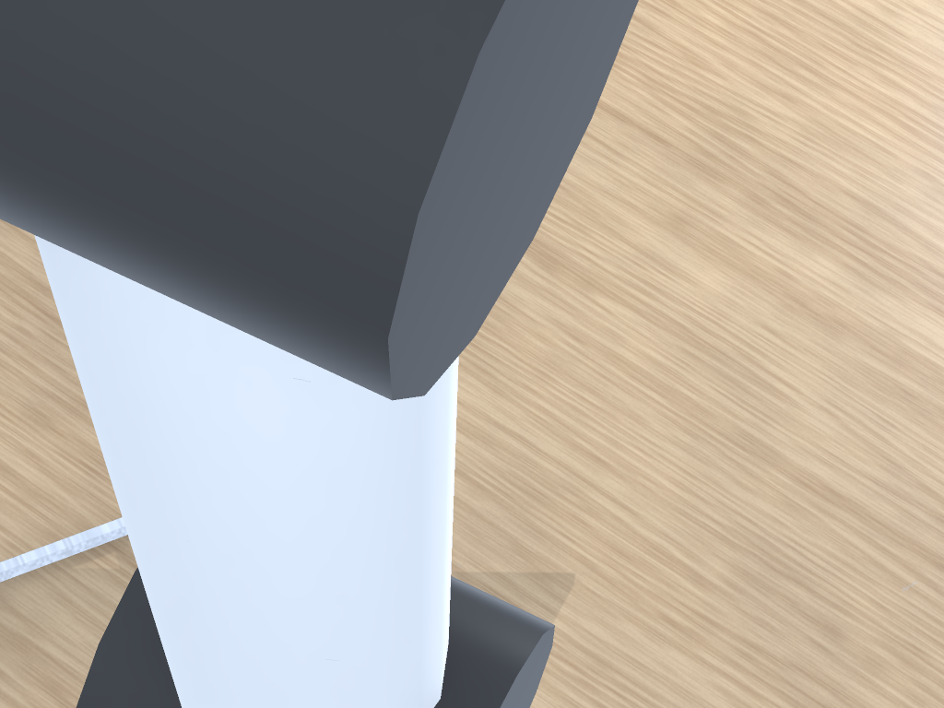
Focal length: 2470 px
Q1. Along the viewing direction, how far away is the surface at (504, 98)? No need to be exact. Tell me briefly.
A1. The camera is 246 mm from the surface at (504, 98).

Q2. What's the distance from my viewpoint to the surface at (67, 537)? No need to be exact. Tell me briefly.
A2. 715 mm.

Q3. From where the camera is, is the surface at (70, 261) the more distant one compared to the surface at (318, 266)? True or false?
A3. true

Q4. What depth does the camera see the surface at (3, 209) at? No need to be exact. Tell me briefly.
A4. Depth: 263 mm.

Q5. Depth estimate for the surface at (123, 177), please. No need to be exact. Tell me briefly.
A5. Looks like 245 mm.

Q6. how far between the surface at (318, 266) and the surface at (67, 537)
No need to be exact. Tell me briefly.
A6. It's about 489 mm.

